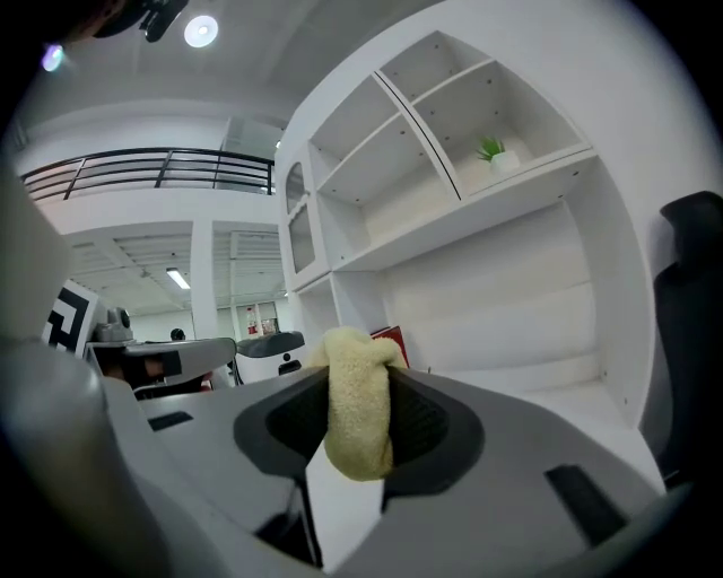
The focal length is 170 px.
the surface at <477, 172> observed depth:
42.2 centimeters
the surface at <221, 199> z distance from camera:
155.6 centimeters
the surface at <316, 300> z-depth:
77.3 centimeters
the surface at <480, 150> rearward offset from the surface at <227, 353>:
26.5 centimeters
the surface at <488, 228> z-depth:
44.0 centimeters
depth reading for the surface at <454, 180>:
27.8 centimeters
